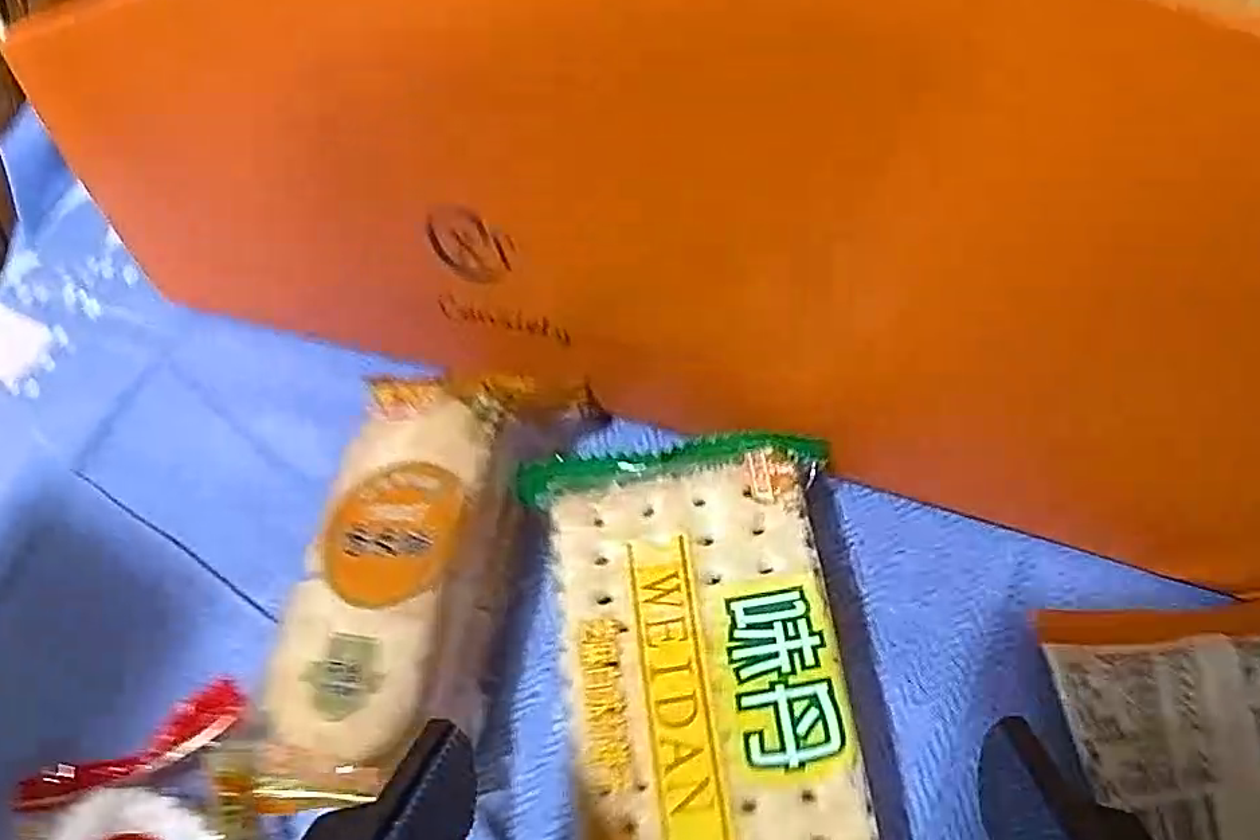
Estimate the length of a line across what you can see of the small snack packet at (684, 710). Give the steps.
Real size ≈ 4.7 cm
Edges: (572, 727), (847, 687)
Size in pixels = √((847 - 572)² + (727 - 687)²) = 278 px
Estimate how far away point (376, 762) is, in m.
0.129
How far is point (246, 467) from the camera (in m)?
0.191
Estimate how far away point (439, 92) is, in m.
0.113
